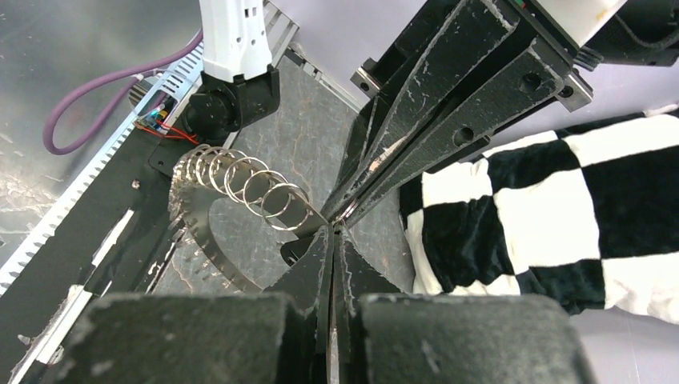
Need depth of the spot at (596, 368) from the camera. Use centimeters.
about 64.0 centimeters

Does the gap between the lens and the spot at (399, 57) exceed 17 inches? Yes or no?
no

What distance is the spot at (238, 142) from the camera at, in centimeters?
about 52.5 centimeters

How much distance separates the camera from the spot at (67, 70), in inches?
about 16.2 inches

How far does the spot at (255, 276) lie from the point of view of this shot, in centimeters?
about 48.1 centimeters

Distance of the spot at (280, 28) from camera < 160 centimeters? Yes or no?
yes

